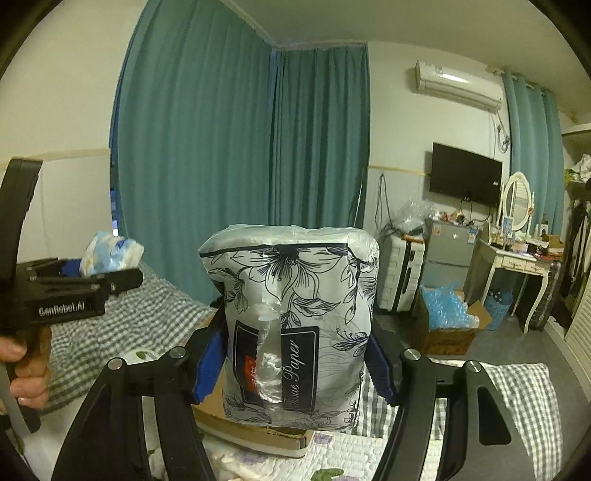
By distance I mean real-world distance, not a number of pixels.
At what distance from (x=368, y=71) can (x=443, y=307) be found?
80.08 inches

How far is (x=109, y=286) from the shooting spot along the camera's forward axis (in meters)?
0.125

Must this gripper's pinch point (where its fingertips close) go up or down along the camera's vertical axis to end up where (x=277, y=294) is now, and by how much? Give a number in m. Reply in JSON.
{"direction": "up", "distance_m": 0.019}

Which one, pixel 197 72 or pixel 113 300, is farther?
pixel 197 72

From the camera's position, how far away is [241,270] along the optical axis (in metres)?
0.089

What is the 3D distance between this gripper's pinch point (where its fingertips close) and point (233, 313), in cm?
4.7

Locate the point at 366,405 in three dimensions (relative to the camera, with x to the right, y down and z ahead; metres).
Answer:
(0.121, 0.268, 0.307)

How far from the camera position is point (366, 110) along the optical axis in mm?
1698

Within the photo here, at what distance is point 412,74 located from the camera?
1408mm

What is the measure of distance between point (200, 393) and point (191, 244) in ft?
4.594

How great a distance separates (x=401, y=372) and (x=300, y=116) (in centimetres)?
226.5

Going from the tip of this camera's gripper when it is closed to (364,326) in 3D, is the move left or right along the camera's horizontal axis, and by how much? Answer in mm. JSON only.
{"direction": "right", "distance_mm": 28}

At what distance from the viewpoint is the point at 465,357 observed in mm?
1090

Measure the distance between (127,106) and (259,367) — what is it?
1.170 m

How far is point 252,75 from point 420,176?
5.460 ft

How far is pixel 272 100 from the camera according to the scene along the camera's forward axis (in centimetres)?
188.1

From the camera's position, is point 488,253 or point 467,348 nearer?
point 467,348

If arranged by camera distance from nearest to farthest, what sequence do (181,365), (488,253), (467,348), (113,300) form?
(181,365), (113,300), (467,348), (488,253)

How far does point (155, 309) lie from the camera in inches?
20.71

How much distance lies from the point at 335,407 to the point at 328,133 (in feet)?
6.916

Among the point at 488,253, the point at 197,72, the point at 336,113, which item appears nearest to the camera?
the point at 197,72

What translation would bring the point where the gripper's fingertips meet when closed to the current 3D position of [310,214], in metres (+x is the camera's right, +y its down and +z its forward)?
(0.139, -0.351, 2.015)

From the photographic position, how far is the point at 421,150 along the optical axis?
159.7 centimetres

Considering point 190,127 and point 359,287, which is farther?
point 190,127

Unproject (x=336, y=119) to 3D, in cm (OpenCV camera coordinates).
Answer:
(38.0, -117.9, 183.1)

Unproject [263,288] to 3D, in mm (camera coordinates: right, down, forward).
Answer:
(-12, 16, 88)

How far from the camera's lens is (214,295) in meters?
1.614
